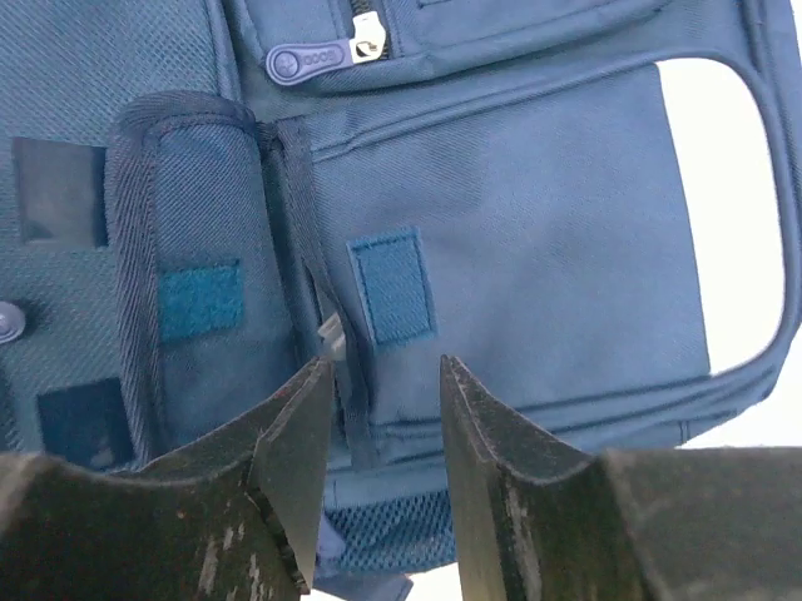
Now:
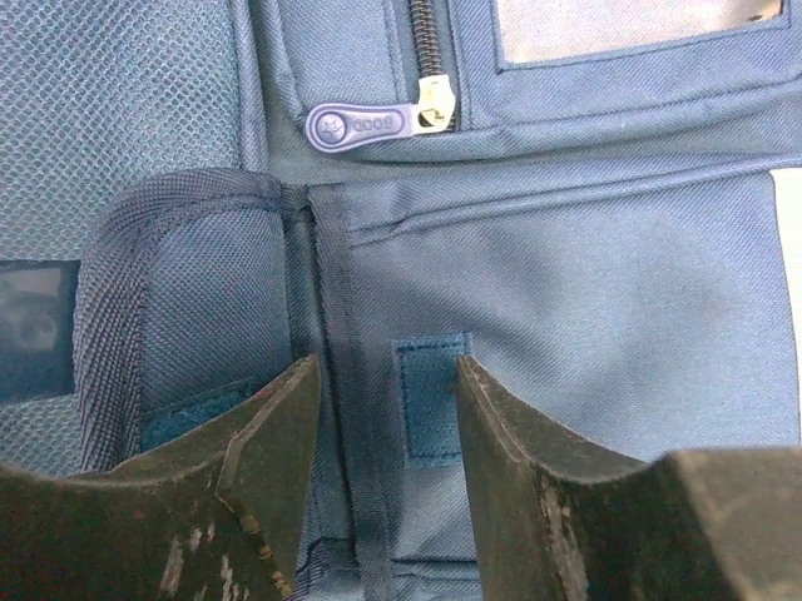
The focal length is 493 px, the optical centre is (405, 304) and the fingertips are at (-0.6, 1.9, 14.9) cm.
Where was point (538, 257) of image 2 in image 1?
[469, 154]
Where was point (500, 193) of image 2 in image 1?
[432, 106]
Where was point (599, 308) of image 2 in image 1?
[524, 192]
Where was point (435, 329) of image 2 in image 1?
[387, 227]
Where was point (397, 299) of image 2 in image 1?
[354, 204]
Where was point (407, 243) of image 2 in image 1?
[358, 157]
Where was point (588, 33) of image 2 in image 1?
out of view
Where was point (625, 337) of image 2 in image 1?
[547, 215]
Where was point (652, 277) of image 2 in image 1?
[564, 162]
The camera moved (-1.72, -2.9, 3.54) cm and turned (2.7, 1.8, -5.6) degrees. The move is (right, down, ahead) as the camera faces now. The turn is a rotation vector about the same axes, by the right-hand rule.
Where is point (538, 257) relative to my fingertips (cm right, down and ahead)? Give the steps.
Same point in image 1: (469, 154)
Lens distortion: small
With the camera's turn undone = (469, 154) rotated by (-2.7, -1.8, 5.6) degrees = (466, 186)
Disparity in x = 466 - 538 = -72 px
Pixels from centre = 466 - 405 = 61 px
Depth = (focal length * move right - pixels from centre * move ahead) / disparity = (493 * (-1.72) - 61 * 3.54) / (-72) = (-847.96 - 215.94) / (-72) = -1063.9 / (-72) = 14.8 cm
Right of the camera = (x - centre x) * depth / focal length = (538 - 405) * 14.8 / 493 = 4.0 cm
Down from the camera = (y - centre y) * depth / focal length = (257 - 304) * 14.8 / 493 = -1.4 cm
From the fingertips = (right, down, depth) - fingertips = (4.0, -1.4, 14.8) - (-0.6, 1.9, 14.9) = (4.6, -3.3, -0.1) cm
Between the fingers? no
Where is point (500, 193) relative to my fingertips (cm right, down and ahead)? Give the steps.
Same point in image 1: (432, 106)
Lens distortion: small
With the camera's turn undone = (432, 106) rotated by (-2.7, -1.8, 5.6) degrees = (434, 136)
Disparity in x = 434 - 500 = -66 px
Pixels from centre = 434 - 405 = 29 px
Depth = (focal length * move right - pixels from centre * move ahead) / disparity = (493 * (-1.72) - 29 * 3.54) / (-66) = (-847.96 - 102.66) / (-66) = -950.62 / (-66) = 14.4 cm
Right of the camera = (x - centre x) * depth / focal length = (500 - 405) * 14.4 / 493 = 2.8 cm
Down from the camera = (y - centre y) * depth / focal length = (193 - 304) * 14.4 / 493 = -3.2 cm
From the fingertips = (right, down, depth) - fingertips = (2.8, -3.2, 14.4) - (-0.6, 1.9, 14.9) = (3.4, -5.1, -0.5) cm
Between the fingers? no
